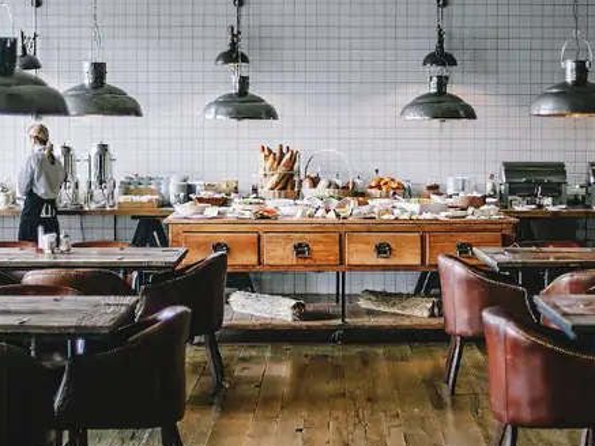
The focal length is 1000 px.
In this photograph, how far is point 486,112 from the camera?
1016cm

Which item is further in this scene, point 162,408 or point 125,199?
point 125,199

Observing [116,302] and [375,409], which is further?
[375,409]

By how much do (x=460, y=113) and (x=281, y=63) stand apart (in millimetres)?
3053

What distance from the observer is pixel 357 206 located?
8.50m

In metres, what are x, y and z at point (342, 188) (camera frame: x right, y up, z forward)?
(0.45, 0.35, 9.95)

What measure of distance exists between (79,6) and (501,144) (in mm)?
4557

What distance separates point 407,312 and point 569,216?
2.21m

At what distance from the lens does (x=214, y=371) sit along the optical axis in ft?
21.0

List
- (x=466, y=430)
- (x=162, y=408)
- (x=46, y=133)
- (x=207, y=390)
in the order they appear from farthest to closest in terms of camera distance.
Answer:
(x=46, y=133)
(x=207, y=390)
(x=466, y=430)
(x=162, y=408)

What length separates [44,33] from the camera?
10.4m

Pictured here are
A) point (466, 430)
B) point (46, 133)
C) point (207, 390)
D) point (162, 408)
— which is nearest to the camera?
point (162, 408)

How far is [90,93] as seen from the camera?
6.73m

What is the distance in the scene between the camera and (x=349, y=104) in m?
10.2

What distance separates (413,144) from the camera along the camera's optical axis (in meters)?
10.2

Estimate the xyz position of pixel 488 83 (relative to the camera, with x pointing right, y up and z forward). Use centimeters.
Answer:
(196, 144, 1013)

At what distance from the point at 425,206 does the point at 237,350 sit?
193 cm

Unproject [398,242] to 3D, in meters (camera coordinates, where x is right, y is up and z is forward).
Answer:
(0.78, -0.15, 7.69)

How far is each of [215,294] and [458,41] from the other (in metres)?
4.93

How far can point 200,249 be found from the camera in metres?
7.74

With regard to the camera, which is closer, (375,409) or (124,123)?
(375,409)

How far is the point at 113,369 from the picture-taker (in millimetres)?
4127

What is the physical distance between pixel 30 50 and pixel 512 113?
4953mm
